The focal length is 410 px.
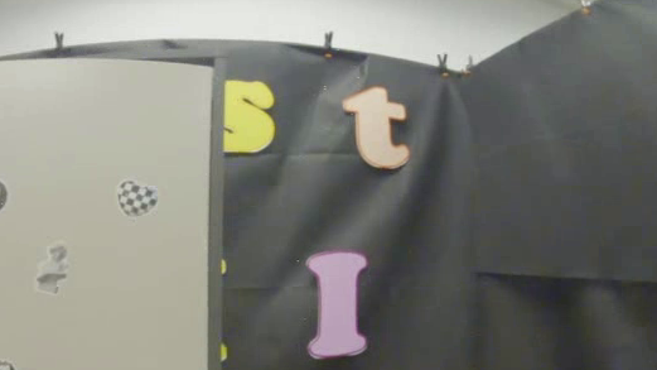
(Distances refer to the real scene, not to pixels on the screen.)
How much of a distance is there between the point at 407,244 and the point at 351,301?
245mm

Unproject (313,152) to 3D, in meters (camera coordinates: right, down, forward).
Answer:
(-0.039, -0.105, 1.136)

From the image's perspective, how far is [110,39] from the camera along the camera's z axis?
1.102 metres

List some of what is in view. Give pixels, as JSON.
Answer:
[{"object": "shoe cabinet", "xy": [67, 302]}, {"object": "checkered heart sticker", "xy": [136, 197]}]

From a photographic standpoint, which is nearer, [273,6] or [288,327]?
[288,327]

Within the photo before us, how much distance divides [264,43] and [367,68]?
328 mm

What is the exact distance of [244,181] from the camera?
1.056 meters

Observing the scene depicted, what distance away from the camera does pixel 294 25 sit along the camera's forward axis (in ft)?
4.165

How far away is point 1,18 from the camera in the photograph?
1025 millimetres

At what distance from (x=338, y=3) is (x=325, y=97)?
0.497m

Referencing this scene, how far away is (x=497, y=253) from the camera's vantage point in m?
1.068

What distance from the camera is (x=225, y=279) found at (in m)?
0.975

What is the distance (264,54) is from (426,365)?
1.152 metres

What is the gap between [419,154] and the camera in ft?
3.926

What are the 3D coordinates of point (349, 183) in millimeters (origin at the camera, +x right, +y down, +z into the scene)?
(60, -6, 1133)

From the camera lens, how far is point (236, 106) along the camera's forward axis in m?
1.114
